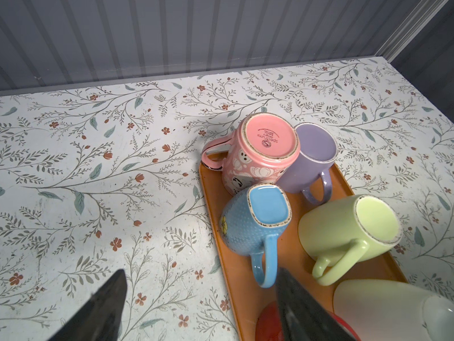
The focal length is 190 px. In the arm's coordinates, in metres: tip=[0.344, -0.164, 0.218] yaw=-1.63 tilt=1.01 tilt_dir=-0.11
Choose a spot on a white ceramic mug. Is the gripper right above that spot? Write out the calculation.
White ceramic mug: pixel (389, 310)
Spot straight below the gripper: (187, 290)
Error right in the image: about 0.216 m
Error up in the image: about -0.021 m
Image right, in the arm's axes = (cos(yaw), sin(yaw)) = (cos(-1.63), sin(-1.63)) = (-0.059, -0.998)
Image up, in the arm's axes = (-sin(yaw), cos(yaw)) = (0.998, -0.059)
Move = error right * image right + error up * image up = 0.216 * (-0.059, -0.998) + (-0.021) * (0.998, -0.059) = (-0.034, -0.214) m
New position = tip + move = (0.344, -0.164) + (-0.034, -0.214) = (0.310, -0.378) m
Length of the move = sqrt((-0.034)^2 + (-0.214)^2) = 0.217 m
Lined up (within 0.02 m)? 0.217 >= 0.02, so no
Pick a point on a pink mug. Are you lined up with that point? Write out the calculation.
Pink mug: pixel (264, 141)
Spot straight below the gripper: (187, 290)
Error right in the image: about 0.094 m
Error up in the image: about 0.155 m
Image right, in the arm's axes = (cos(yaw), sin(yaw)) = (cos(-1.63), sin(-1.63)) = (-0.059, -0.998)
Image up, in the arm's axes = (-sin(yaw), cos(yaw)) = (0.998, -0.059)
Move = error right * image right + error up * image up = 0.094 * (-0.059, -0.998) + 0.155 * (0.998, -0.059) = (0.149, -0.103) m
New position = tip + move = (0.344, -0.164) + (0.149, -0.103) = (0.493, -0.267) m
Length of the move = sqrt(0.149^2 + (-0.103)^2) = 0.181 m
Lined up (within 0.02 m)? 0.181 >= 0.02, so no
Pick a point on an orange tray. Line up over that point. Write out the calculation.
Orange tray: pixel (250, 298)
Spot straight below the gripper: (187, 290)
Error right in the image: about 0.088 m
Error up in the image: about -0.011 m
Image right, in the arm's axes = (cos(yaw), sin(yaw)) = (cos(-1.63), sin(-1.63)) = (-0.059, -0.998)
Image up, in the arm's axes = (-sin(yaw), cos(yaw)) = (0.998, -0.059)
Move = error right * image right + error up * image up = 0.088 * (-0.059, -0.998) + (-0.011) * (0.998, -0.059) = (-0.016, -0.087) m
New position = tip + move = (0.344, -0.164) + (-0.016, -0.087) = (0.328, -0.251) m
Length of the move = sqrt((-0.016)^2 + (-0.087)^2) = 0.088 m
Already lined up (within 0.02 m)? 0.088 >= 0.02, so no
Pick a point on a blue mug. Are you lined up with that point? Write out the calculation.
Blue mug: pixel (256, 215)
Spot straight below the gripper: (187, 290)
Error right in the image: about 0.072 m
Error up in the image: about 0.065 m
Image right, in the arm's axes = (cos(yaw), sin(yaw)) = (cos(-1.63), sin(-1.63)) = (-0.059, -0.998)
Image up, in the arm's axes = (-sin(yaw), cos(yaw)) = (0.998, -0.059)
Move = error right * image right + error up * image up = 0.072 * (-0.059, -0.998) + 0.065 * (0.998, -0.059) = (0.061, -0.076) m
New position = tip + move = (0.344, -0.164) + (0.061, -0.076) = (0.405, -0.240) m
Length of the move = sqrt(0.061^2 + (-0.076)^2) = 0.097 m
Lined up (within 0.02 m)? 0.097 >= 0.02, so no
